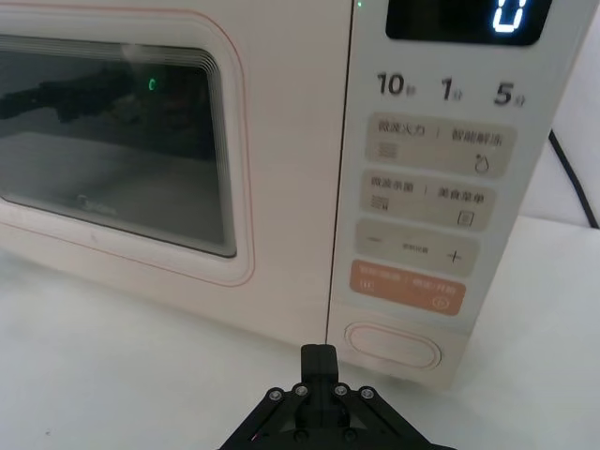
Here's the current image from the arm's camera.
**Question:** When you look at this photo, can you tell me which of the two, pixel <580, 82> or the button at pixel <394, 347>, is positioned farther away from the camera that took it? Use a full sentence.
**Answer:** Ranking pixel <580, 82> and the button at pixel <394, 347> by depth, the farther comes out as pixel <580, 82>.

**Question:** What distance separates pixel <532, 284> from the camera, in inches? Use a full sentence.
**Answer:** The z-distance from the camera to pixel <532, 284> is 13.4 inches.

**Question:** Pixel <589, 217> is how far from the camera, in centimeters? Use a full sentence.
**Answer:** Pixel <589, 217> sits 42.1 centimeters from the camera.

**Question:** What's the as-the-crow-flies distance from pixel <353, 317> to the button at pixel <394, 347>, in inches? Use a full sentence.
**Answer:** The straight-line distance between pixel <353, 317> and the button at pixel <394, 347> is 1.2 inches.

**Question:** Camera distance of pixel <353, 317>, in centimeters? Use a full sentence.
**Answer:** From the lens, pixel <353, 317> is about 22.2 centimeters away.

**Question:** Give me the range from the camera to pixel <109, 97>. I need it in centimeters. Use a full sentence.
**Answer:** The camera is separated from pixel <109, 97> by 21.0 centimeters.

